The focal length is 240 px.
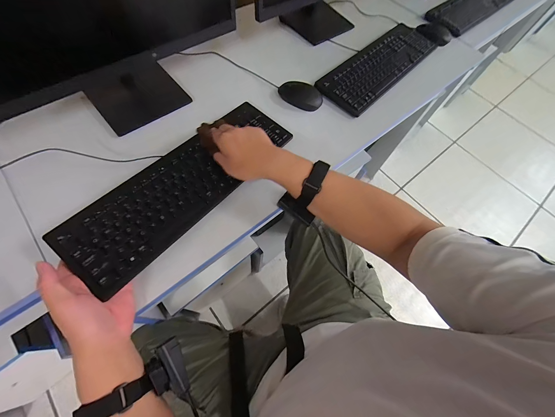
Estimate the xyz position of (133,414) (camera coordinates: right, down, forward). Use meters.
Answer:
(-0.166, 0.237, 0.277)

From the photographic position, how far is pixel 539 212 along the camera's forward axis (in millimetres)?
1554

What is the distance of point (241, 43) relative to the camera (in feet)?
2.323

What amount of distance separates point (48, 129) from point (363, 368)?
0.697 meters

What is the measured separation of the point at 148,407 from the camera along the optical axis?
0.288 metres

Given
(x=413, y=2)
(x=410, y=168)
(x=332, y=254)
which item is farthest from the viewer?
(x=410, y=168)

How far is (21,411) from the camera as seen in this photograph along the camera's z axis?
83.0 centimetres

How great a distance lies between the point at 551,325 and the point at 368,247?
203 mm

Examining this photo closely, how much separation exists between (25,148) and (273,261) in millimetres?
902

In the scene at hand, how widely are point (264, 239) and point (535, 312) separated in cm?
102.5

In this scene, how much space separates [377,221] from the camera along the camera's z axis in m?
0.360

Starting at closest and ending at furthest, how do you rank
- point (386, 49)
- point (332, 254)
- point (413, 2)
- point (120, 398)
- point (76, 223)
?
point (120, 398)
point (76, 223)
point (332, 254)
point (386, 49)
point (413, 2)

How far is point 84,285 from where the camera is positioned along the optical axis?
0.321 m

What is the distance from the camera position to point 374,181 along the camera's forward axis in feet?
5.016

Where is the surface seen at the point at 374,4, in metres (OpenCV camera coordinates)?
(0.355, -0.743, 0.875)

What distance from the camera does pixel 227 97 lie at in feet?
1.885

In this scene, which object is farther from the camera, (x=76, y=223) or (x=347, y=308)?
(x=347, y=308)

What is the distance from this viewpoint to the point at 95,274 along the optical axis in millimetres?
330

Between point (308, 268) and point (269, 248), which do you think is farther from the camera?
point (269, 248)

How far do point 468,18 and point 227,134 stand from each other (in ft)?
3.324

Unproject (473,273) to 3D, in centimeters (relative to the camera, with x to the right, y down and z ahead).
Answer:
(21.2, 7.0, 26.0)

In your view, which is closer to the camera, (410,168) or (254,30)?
(254,30)

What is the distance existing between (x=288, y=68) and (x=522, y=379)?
0.760 meters
